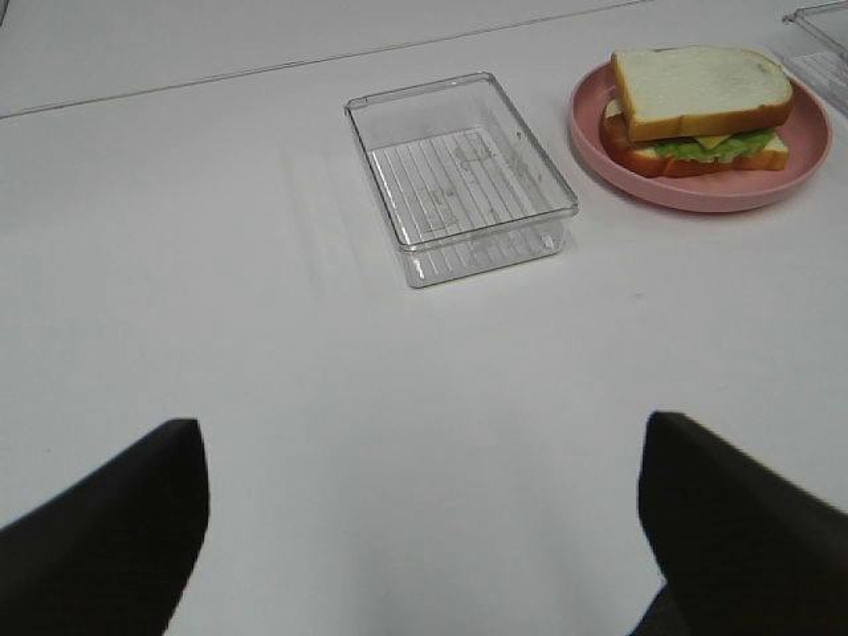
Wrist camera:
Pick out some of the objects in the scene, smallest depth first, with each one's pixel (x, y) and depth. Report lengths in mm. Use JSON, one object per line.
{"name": "sandwich", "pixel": [689, 110], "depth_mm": 509}
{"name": "pink plate", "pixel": [807, 133], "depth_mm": 550}

